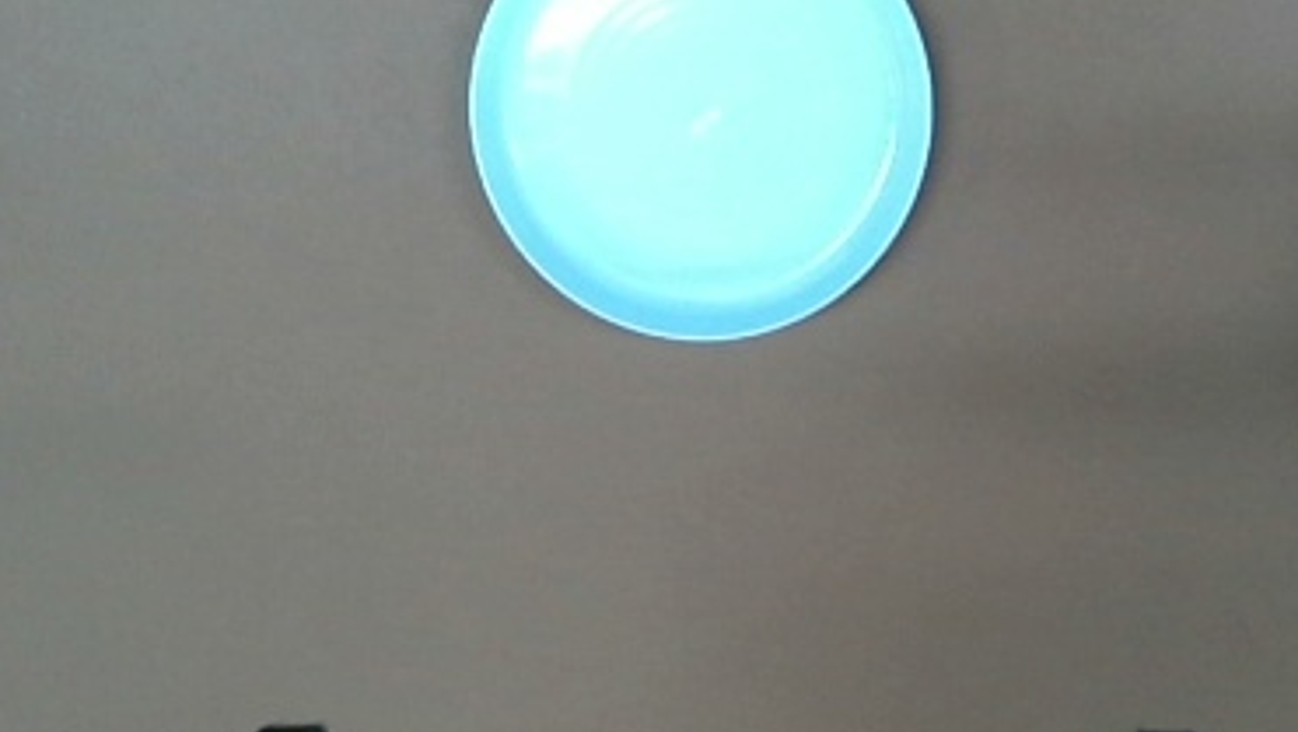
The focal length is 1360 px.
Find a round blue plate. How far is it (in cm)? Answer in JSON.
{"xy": [701, 71], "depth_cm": 55.2}
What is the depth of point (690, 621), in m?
0.600
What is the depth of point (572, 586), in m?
0.598
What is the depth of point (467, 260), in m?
0.574
